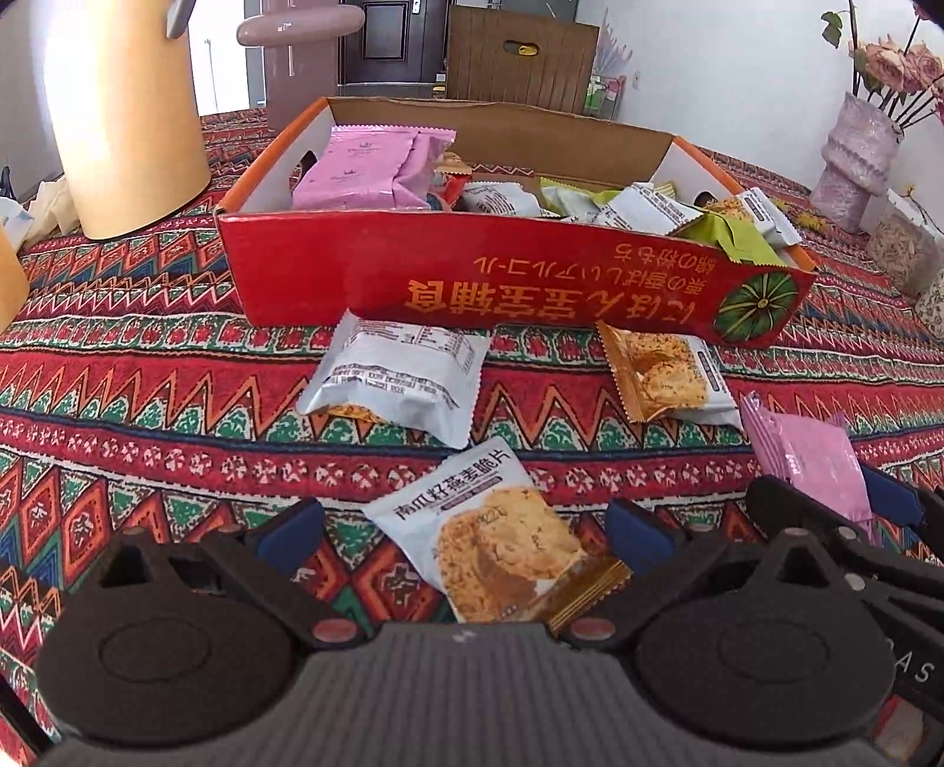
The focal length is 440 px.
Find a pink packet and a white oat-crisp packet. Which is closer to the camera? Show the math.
Pink packet: at (811, 454), depth ≈ 13.3 cm
White oat-crisp packet: at (418, 376), depth ≈ 17.0 cm
Comparison: 13.3 < 17.0
Answer: pink packet
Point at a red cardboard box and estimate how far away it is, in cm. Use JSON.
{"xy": [457, 270], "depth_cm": 19.5}
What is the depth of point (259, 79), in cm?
204.5
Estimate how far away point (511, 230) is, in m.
0.177
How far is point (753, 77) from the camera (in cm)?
78.3
